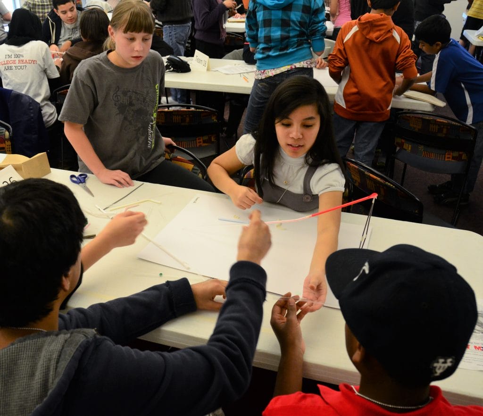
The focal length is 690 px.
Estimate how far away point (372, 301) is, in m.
1.306
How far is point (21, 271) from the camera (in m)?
1.340
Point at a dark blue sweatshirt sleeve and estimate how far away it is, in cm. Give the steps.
Location: (133, 312)
Edge pixels: (60, 329), (193, 297)
Span in pixels = √((193 - 60)² + (329 - 297)²) = 137 px
Real span ≈ 33.1 cm
Depth = focal length × real span / span in pixels = 690 × 33.1 / 137 = 166.7 cm
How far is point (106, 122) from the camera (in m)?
2.457
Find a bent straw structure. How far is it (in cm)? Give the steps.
Location: (311, 215)
Edge pixels: (220, 220), (376, 196)
Span in pixels = √((376 - 220)² + (220 - 196)²) = 158 px
Real span ≈ 43.4 cm
Depth = focal length × real span / span in pixels = 690 × 43.4 / 158 = 189.5 cm
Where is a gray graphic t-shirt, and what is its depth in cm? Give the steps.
Location: (119, 112)
Edge pixels: (102, 54), (137, 176)
Span in pixels = √((137 - 102)² + (176 - 54)²) = 127 px
Real span ≈ 46.2 cm
Depth = focal length × real span / span in pixels = 690 × 46.2 / 127 = 251.0 cm
